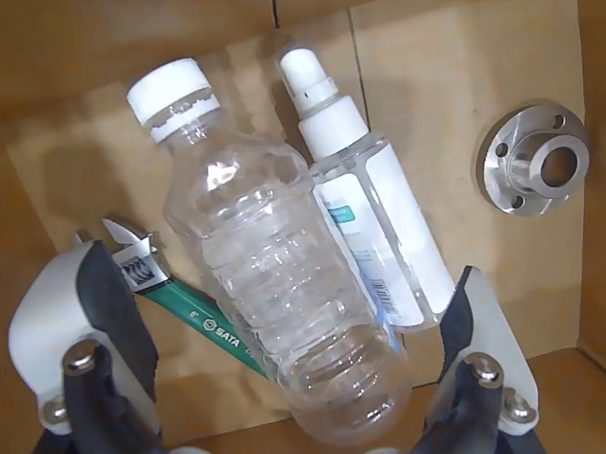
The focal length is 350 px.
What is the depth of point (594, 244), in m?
0.191
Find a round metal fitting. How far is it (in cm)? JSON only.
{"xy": [533, 159], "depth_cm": 16.0}
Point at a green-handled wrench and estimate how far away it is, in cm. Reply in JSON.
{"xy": [144, 273], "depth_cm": 18.9}
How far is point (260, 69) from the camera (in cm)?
16.3
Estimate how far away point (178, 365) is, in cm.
22.4
